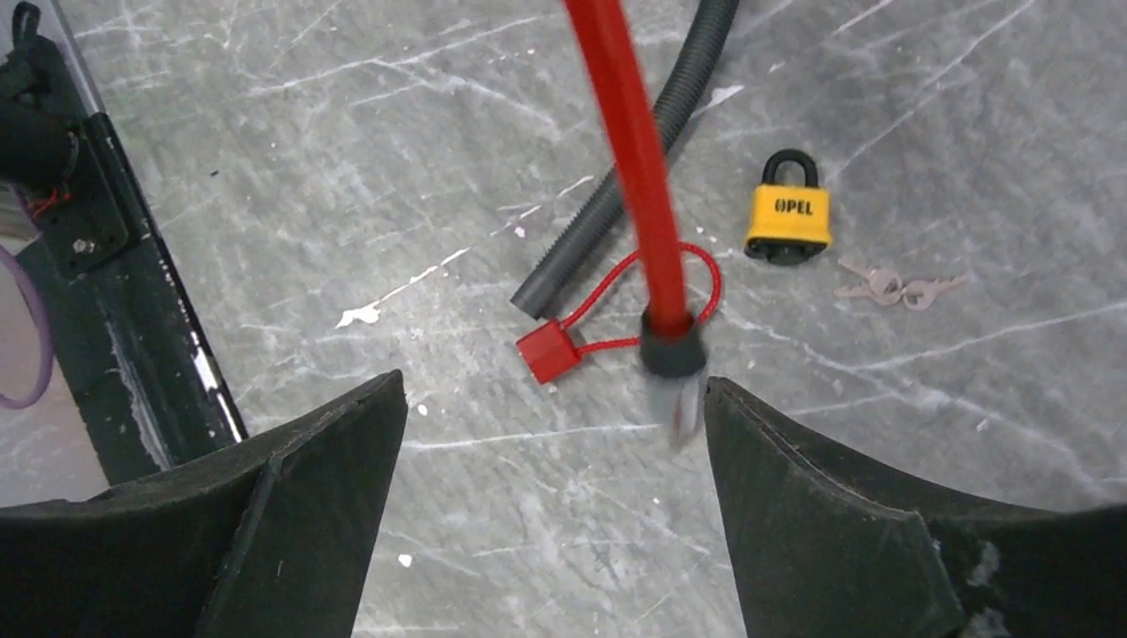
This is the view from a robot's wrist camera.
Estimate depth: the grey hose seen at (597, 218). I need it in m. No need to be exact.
Maybe 0.37 metres.
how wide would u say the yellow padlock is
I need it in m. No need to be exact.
0.05 metres or so.
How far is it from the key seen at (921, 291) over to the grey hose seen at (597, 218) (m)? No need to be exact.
Just about 0.21 metres.
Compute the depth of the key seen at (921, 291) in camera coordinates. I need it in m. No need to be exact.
Close to 0.35 metres.
